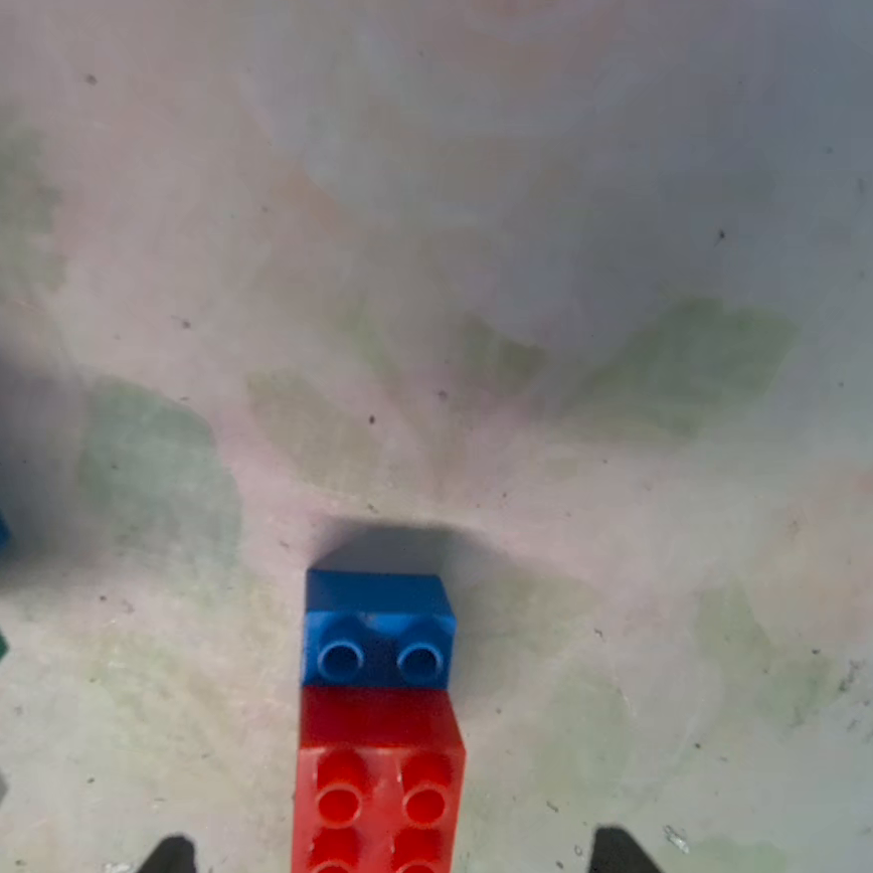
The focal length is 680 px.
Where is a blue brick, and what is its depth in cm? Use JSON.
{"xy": [378, 634], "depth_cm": 14.1}
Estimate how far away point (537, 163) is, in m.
0.141
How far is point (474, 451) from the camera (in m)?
0.156
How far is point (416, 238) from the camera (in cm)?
14.3
